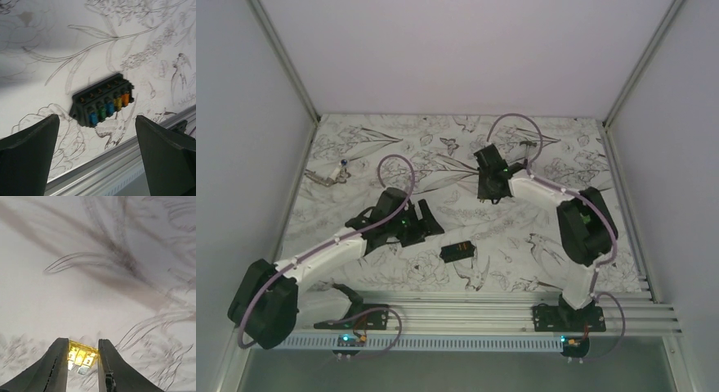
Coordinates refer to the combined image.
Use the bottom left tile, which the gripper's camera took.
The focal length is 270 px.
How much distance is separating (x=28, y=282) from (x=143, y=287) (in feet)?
0.262

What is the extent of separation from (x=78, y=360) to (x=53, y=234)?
0.083 meters

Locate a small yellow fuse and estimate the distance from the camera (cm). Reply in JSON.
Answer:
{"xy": [80, 356], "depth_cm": 15.3}

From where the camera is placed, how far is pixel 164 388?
199 millimetres

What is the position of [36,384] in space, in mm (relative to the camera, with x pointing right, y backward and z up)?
(-19, -81, -28)

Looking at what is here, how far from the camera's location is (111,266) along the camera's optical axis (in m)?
0.180

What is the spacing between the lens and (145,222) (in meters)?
0.170

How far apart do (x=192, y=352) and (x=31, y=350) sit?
119 mm

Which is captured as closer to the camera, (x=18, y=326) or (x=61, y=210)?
(x=61, y=210)

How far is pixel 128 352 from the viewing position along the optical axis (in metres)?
0.194

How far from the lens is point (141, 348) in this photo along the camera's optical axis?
0.192 m

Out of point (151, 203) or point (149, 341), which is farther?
point (149, 341)

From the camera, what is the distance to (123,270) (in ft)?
0.588

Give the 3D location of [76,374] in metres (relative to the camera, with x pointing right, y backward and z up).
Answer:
(-0.017, -0.204, -0.062)

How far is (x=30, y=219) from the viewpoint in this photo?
0.177 meters

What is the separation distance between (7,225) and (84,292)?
69 mm

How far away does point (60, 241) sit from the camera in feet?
0.587
